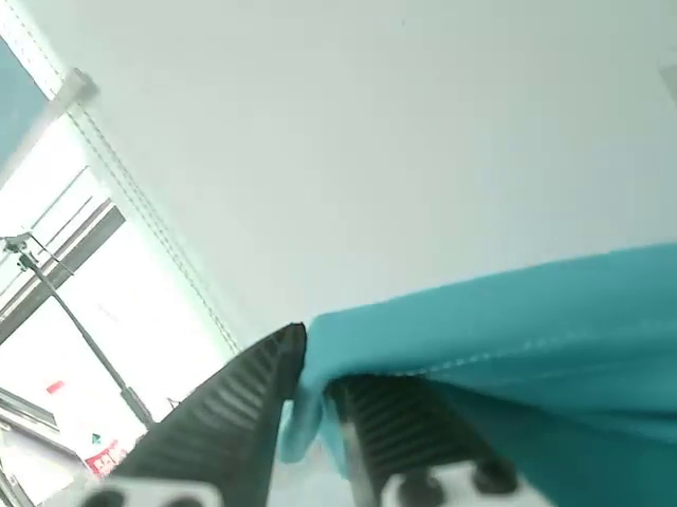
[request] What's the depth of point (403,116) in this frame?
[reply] Roughly 23.3 in.
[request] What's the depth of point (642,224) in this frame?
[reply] Roughly 21.2 in.
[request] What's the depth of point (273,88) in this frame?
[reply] Roughly 24.9 in.
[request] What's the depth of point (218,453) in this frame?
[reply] Roughly 3.3 in.
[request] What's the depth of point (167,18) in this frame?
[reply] Roughly 25.8 in.
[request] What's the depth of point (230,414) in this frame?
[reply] Roughly 3.7 in.
